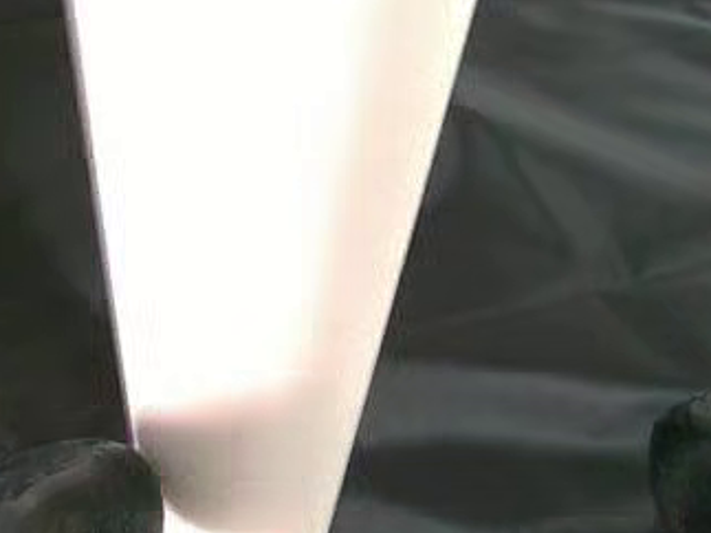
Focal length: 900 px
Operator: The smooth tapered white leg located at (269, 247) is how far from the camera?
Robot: 0.074 metres, roughly.
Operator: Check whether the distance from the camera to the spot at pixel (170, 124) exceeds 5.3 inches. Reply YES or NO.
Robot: NO.
